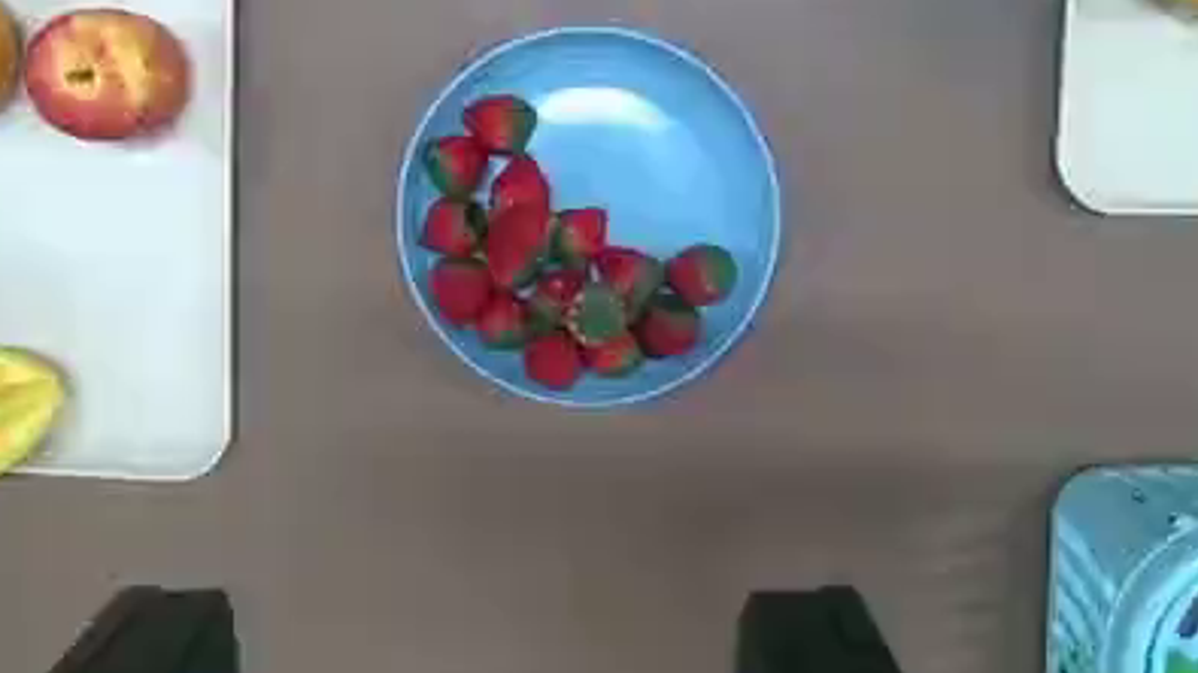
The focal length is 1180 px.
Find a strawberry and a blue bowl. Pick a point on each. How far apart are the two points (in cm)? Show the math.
Strawberry: pixel (495, 119), depth: about 59.8 cm
Blue bowl: pixel (644, 134), depth: about 62.0 cm
Offset across the image: about 7.7 cm
Depth offset = 62.0 - 59.8 = 2.2 cm
Straight-line distance = sqrt(offset across the image^2 + depth offset^2) = sqrt(7.7^2 + 2.2^2) = 8.0 cm
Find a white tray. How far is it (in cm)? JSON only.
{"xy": [4, 231], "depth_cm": 64.6}
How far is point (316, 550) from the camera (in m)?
0.67
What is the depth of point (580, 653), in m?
0.67
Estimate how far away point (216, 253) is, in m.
0.64
